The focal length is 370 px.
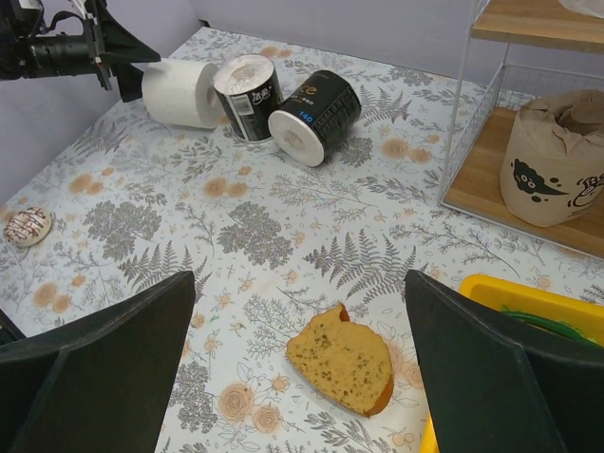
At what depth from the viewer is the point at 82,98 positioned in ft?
2.507

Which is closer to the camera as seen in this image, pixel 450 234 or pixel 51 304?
pixel 450 234

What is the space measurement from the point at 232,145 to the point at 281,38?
32.5 cm

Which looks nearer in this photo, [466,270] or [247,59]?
[466,270]

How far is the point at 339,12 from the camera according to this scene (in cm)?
68.0

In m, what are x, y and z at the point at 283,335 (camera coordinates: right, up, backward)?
(-0.022, -0.132, -0.448)

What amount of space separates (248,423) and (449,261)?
0.299 metres

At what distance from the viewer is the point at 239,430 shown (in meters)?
0.401

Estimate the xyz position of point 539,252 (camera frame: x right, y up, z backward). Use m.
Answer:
(0.281, -0.030, -0.436)

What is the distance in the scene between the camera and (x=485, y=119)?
546 mm

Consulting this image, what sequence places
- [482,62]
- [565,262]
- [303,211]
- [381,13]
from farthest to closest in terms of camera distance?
[381,13] → [482,62] → [303,211] → [565,262]

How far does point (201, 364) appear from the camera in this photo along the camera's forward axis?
45.0 cm

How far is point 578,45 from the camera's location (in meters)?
0.263

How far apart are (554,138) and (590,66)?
245mm

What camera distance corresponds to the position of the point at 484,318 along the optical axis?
0.093 meters

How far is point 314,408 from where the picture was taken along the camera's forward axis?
0.397m

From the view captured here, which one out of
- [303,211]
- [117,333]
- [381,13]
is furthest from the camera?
[381,13]

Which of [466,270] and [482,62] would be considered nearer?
[466,270]

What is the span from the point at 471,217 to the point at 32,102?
78.9cm

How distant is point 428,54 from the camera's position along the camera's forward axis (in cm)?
63.6

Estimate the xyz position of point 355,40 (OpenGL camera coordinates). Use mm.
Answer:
(101, 351, -704)

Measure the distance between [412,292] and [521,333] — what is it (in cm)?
5.6

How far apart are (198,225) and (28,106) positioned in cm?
43.8
